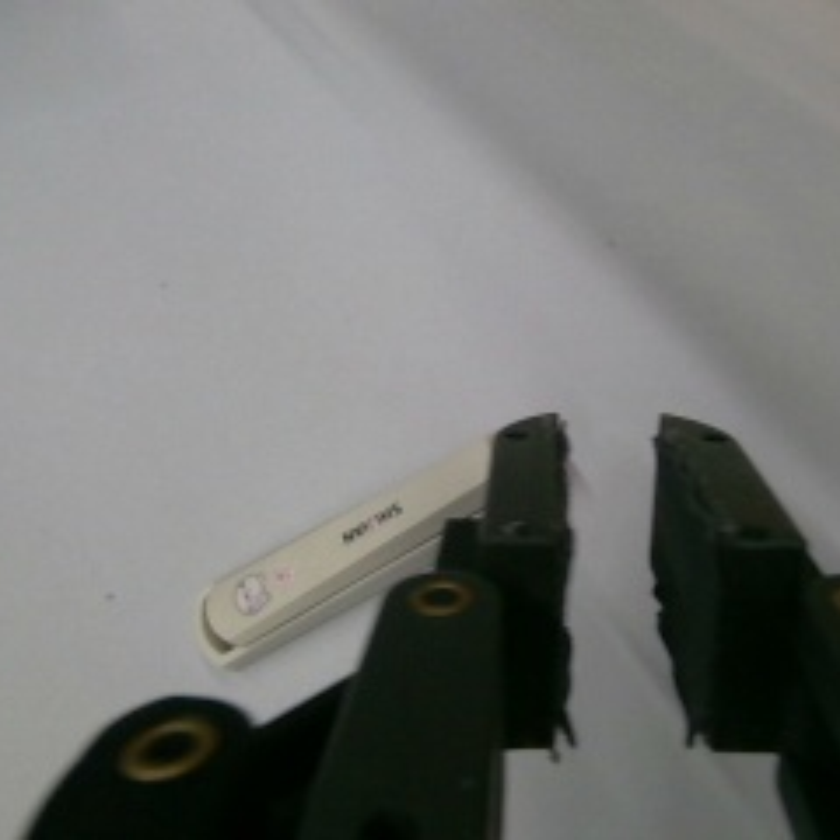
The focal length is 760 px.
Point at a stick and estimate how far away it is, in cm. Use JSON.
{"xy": [337, 547], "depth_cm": 13.9}
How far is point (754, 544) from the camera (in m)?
0.07
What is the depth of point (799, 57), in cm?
18.8
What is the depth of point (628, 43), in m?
0.20
